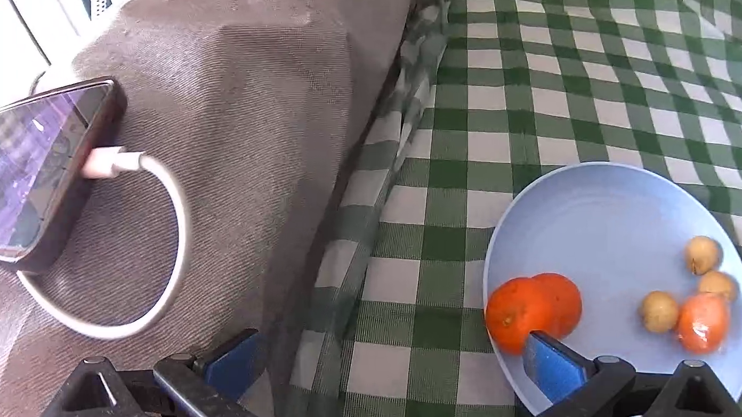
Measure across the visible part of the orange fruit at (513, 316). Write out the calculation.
Actual size ≈ 3.3 cm
Endpoints: (490, 334), (546, 292)
Size in pixels = sqrt((546 - 490)^2 + (334 - 292)^2) = 70 px
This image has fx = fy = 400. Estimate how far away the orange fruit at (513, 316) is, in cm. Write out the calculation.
Depth = focal length * actual size / size in pixels = 400 * 3.3 / 70 = 18.9 cm
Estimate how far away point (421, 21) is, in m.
0.352
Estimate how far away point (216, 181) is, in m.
0.142
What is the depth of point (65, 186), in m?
0.090
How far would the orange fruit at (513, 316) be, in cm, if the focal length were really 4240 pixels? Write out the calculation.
Depth = focal length * actual size / size in pixels = 4240 * 3.3 / 70 = 199.9 cm
